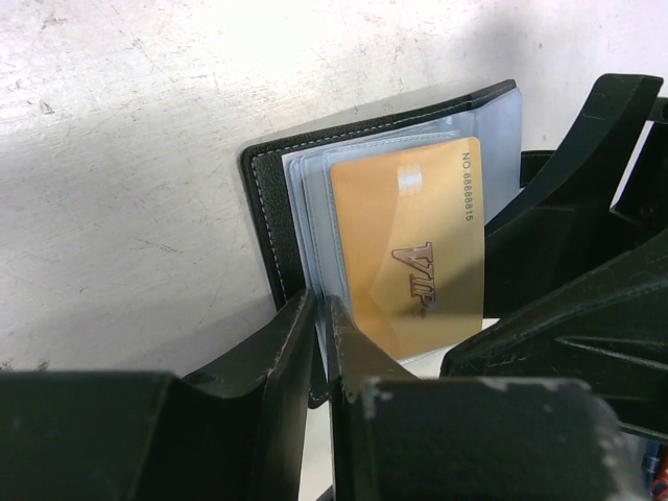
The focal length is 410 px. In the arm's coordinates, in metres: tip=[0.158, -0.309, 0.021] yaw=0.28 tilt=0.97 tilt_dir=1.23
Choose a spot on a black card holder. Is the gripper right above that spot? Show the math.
Black card holder: at (263, 172)
Going straight down, the gripper lands at: (305, 298)
Error right in the image ≈ -0.020 m
Error up in the image ≈ 0.045 m
Image right, in the arm's axes = (cos(yaw), sin(yaw)) = (cos(0.28), sin(0.28)) = (0.961, 0.276)
Image up, in the arm's axes = (-sin(yaw), cos(yaw)) = (-0.276, 0.961)
Move = error right × image right + error up × image up = -0.020 × (0.961, 0.276) + 0.045 × (-0.276, 0.961) = (-0.032, 0.038) m
New position = tip + move = (0.158, -0.309) + (-0.032, 0.038) = (0.126, -0.271) m
Distance to move = √((-0.032)² + 0.038²) = 0.050 m
Lined up (within 0.02 m)? 0.050 ≥ 0.02, so no
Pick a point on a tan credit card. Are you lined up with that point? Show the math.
Tan credit card: at (409, 206)
Going straight down, the gripper lands at: (305, 298)
Error right in the image ≈ 0.027 m
Error up in the image ≈ 0.035 m
Image right, in the arm's axes = (cos(yaw), sin(yaw)) = (cos(0.28), sin(0.28)) = (0.961, 0.276)
Image up, in the arm's axes = (-sin(yaw), cos(yaw)) = (-0.276, 0.961)
Move = error right × image right + error up × image up = 0.027 × (0.961, 0.276) + 0.035 × (-0.276, 0.961) = (0.016, 0.041) m
New position = tip + move = (0.158, -0.309) + (0.016, 0.041) = (0.174, -0.268) m
Distance to move = √(0.016² + 0.041²) = 0.044 m
Lined up (within 0.02 m)? 0.044 ≥ 0.02, so no
